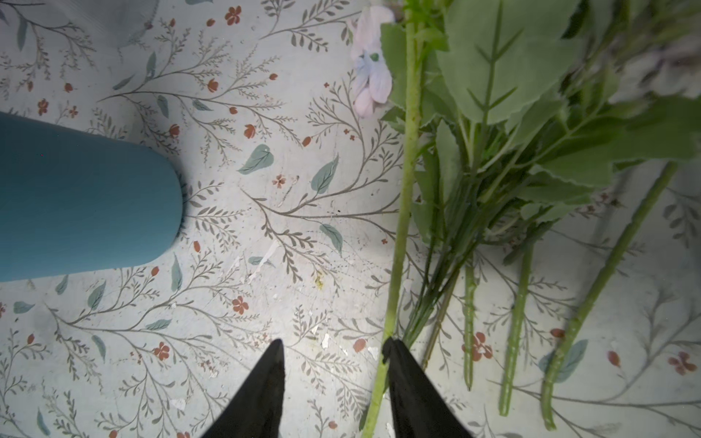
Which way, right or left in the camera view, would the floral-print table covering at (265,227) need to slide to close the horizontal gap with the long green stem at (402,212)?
right

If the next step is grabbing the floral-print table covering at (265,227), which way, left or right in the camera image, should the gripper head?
left

